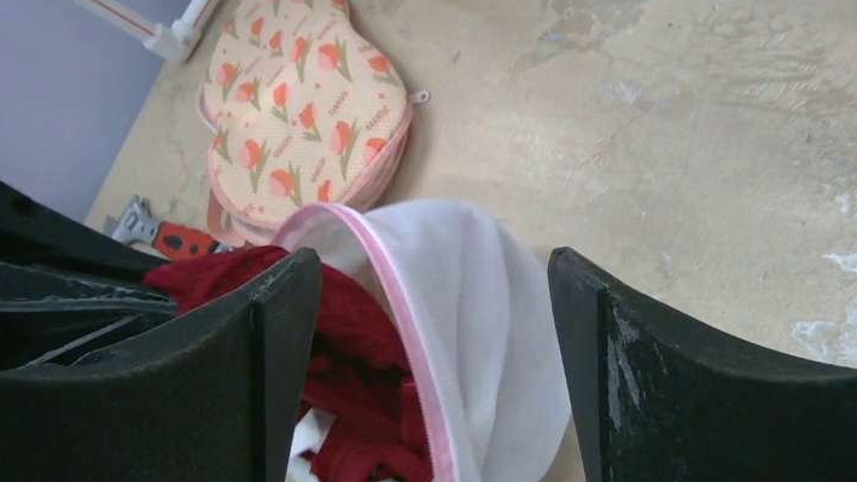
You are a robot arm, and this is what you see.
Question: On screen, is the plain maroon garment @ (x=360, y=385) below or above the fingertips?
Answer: Below.

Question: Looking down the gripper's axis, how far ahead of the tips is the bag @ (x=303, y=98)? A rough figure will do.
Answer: Around 10 inches.

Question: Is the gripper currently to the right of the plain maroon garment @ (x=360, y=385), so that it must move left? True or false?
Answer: True.

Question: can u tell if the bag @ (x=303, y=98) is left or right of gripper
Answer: Left.

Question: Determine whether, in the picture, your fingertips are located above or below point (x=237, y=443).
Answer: Above.

